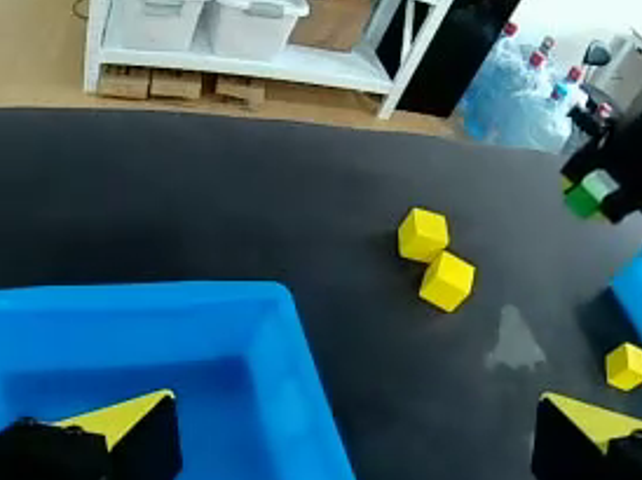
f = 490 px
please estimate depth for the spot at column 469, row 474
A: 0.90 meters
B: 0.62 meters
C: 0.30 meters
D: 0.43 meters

C

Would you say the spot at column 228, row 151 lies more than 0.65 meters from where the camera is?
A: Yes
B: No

B

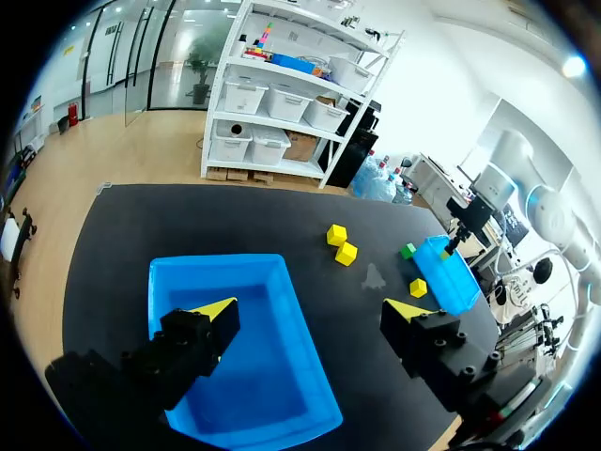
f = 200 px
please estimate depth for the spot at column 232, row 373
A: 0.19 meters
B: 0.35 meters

A

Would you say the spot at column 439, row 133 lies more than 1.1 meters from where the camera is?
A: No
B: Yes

B

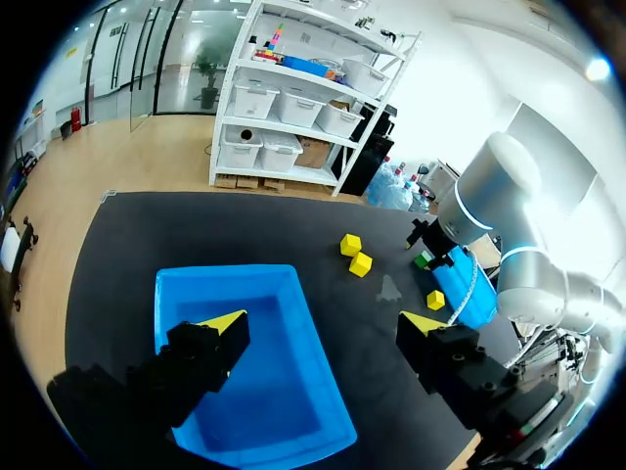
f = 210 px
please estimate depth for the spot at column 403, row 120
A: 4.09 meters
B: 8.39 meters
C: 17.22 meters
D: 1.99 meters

D

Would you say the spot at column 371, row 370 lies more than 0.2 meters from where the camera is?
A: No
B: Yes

B

